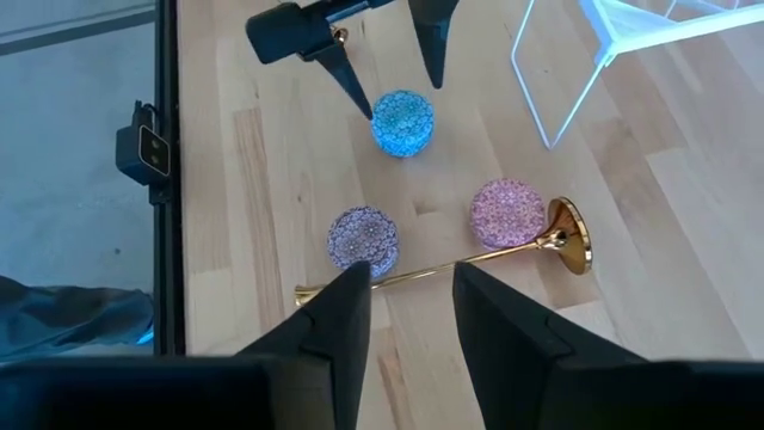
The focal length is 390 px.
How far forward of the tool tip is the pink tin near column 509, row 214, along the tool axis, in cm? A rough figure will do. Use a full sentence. Along the tool axis, the pink tin near column 509, row 214 sits beyond the tool tip by 22 cm.
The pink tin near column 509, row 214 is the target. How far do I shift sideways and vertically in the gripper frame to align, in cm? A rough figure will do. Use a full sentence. The sideways and vertical offset from the gripper's axis to the pink tin near column 509, row 214 is 10 cm right and 6 cm down.
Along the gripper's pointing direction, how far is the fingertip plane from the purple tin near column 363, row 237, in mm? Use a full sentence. Moving straight along its axis, the tool tip reaches the level of the purple tin near column 363, row 237 after 214 mm.
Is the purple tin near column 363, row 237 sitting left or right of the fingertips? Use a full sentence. Compared with the jaws, the purple tin near column 363, row 237 is off to the left.
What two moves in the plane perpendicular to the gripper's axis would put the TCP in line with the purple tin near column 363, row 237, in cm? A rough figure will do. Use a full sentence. To line the gripper up with the purple tin near column 363, row 237 in its own frame, it should move 3 cm left and 8 cm down.
